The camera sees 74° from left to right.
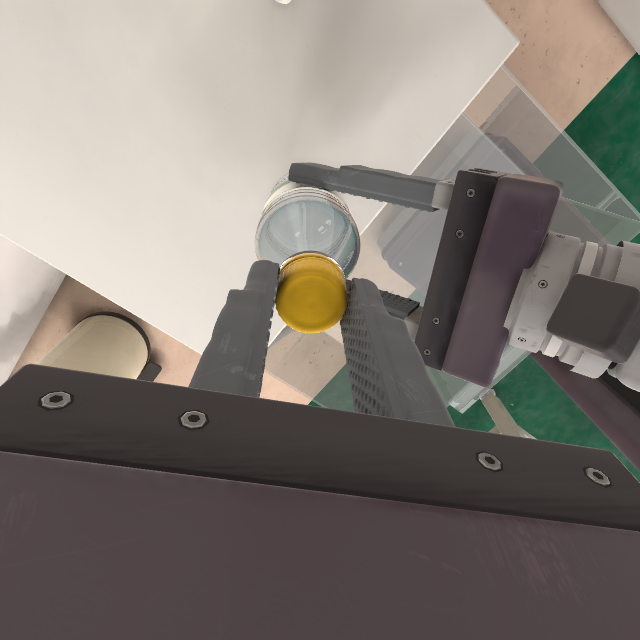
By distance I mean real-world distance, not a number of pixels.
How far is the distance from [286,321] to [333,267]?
31 millimetres

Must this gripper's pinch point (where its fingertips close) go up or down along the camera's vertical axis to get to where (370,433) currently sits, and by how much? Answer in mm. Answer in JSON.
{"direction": "down", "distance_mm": 31}

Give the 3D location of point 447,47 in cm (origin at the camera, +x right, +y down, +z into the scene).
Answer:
(9.8, -21.1, 32.6)

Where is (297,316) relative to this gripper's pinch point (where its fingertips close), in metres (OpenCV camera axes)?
(-0.006, 0.009, -0.006)

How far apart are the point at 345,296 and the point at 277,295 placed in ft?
0.093

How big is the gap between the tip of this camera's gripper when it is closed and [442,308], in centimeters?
8.9

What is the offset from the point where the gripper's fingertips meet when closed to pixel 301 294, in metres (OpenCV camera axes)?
(-0.004, 0.000, -0.010)

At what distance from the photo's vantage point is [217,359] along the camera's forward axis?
10.3 centimetres

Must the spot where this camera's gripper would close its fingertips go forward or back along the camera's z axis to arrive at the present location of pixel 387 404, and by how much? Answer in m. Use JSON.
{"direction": "back", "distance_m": 0.081}

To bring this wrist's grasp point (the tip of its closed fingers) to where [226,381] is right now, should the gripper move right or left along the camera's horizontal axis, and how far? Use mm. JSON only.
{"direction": "left", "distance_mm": 17}

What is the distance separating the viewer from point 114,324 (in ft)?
4.305

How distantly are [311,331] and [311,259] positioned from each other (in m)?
0.031

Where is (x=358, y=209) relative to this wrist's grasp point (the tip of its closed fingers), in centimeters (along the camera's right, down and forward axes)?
(3.8, -8.8, 19.3)

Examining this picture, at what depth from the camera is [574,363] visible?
0.703ft

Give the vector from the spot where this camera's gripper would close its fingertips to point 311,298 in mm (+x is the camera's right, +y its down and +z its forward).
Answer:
(0, 2, -9)

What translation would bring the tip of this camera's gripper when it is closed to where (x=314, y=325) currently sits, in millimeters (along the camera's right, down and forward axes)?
(2, 13, -4)

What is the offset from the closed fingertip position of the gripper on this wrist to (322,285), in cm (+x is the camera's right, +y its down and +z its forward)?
(0.5, -0.3, -1.1)

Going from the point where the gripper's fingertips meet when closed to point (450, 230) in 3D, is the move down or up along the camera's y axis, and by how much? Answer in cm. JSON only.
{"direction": "up", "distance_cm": 3.6}

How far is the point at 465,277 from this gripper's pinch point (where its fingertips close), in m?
0.091

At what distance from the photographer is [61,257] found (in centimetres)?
38.8
